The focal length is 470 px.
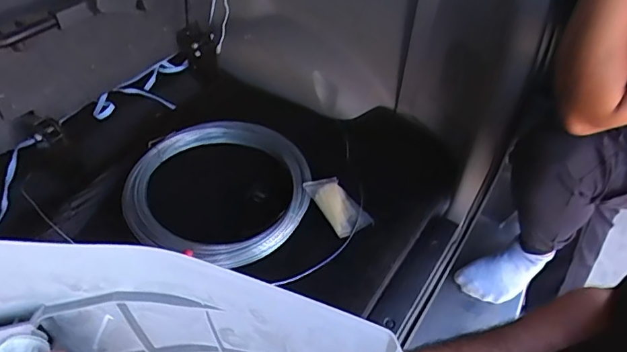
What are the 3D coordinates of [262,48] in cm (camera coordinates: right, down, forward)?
(-14.6, -36.7, 136.8)

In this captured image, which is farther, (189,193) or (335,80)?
(335,80)

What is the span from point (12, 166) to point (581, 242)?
1.501 metres

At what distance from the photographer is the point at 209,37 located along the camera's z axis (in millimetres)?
1389

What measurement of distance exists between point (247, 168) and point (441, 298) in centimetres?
54.0

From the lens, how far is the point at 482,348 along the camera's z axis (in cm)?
32.5

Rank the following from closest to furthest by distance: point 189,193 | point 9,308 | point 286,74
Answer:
1. point 9,308
2. point 189,193
3. point 286,74

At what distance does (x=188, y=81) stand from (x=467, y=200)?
2.867 ft

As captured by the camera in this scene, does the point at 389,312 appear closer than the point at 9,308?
No

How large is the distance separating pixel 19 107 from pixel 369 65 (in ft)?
2.884

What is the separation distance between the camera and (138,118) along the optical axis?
1325 mm

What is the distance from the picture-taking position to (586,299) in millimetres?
398

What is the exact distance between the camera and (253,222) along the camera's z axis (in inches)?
44.69

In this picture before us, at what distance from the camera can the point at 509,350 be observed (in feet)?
1.086

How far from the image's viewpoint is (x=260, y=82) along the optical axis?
139.2 centimetres

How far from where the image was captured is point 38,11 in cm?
87.9

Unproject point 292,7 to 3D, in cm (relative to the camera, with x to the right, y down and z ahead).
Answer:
(-6.0, -48.0, 134.8)

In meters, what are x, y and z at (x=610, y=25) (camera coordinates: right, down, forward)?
(0.440, -0.223, 0.703)

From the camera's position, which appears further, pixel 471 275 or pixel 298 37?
pixel 298 37

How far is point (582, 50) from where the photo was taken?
72.9cm

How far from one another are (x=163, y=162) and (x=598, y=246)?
47.43 inches

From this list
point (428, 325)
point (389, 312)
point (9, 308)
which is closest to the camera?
point (9, 308)

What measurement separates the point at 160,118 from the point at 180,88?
0.473ft
